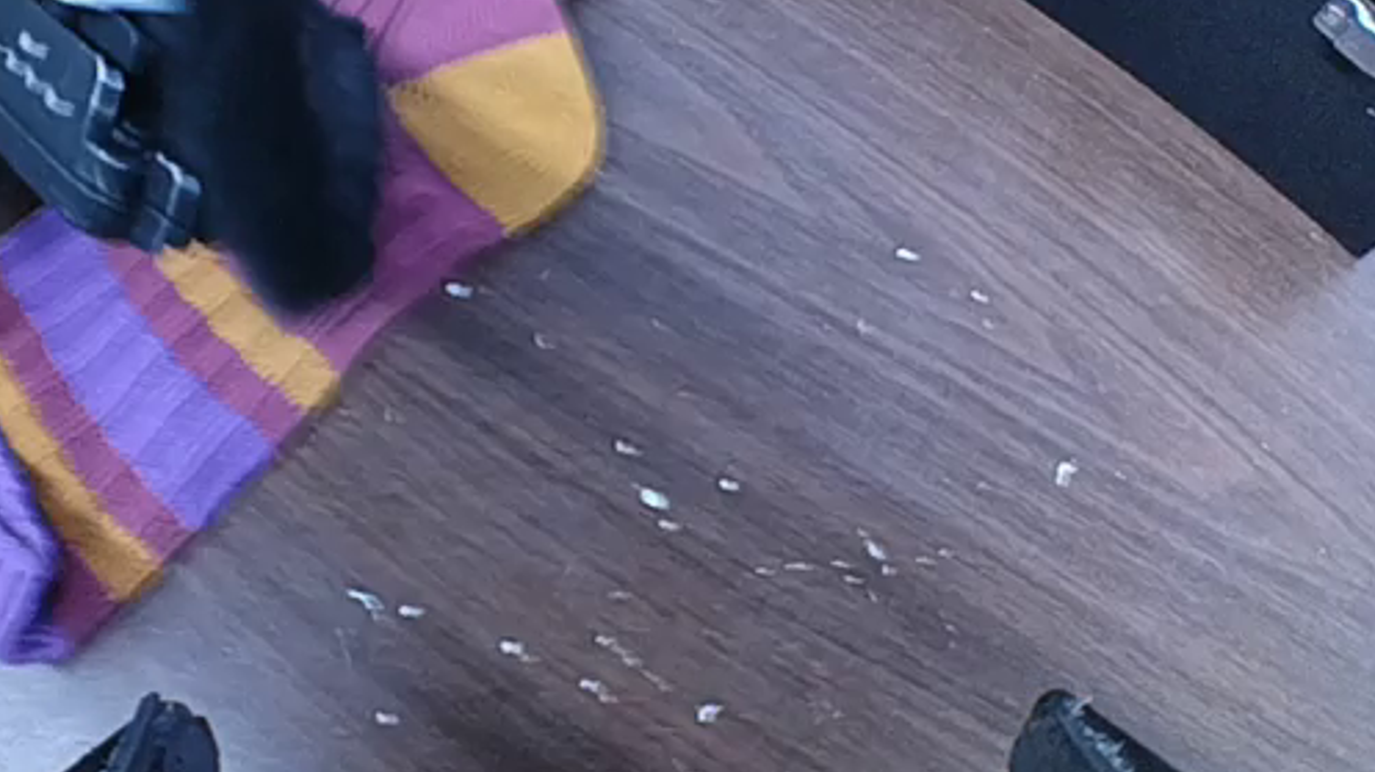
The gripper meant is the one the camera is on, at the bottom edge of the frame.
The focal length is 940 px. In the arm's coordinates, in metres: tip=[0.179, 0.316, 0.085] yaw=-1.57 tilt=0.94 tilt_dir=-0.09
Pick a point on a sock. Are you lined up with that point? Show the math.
Sock: at (106, 388)
Spot straight below the gripper: (558, 763)
Offset right in the picture ~ -0.095 m
Offset up in the picture ~ 0.066 m
Picture right, in the arm's axes = (cos(yaw), sin(yaw)) = (cos(-1.57), sin(-1.57)) = (0.001, -1.000)
Picture up, in the arm's axes = (-sin(yaw), cos(yaw)) = (1.000, 0.001)
Move = offset right * picture right + offset up * picture up = -0.095 * (0.001, -1.000) + 0.066 * (1.000, 0.001) = (0.066, 0.095) m
New position = tip + move = (0.179, 0.316) + (0.066, 0.095) = (0.245, 0.411) m
Distance to move = sqrt(0.066**2 + 0.095**2) = 0.116 m
Lined up (within 0.02 m)? 0.116 >= 0.02, so no
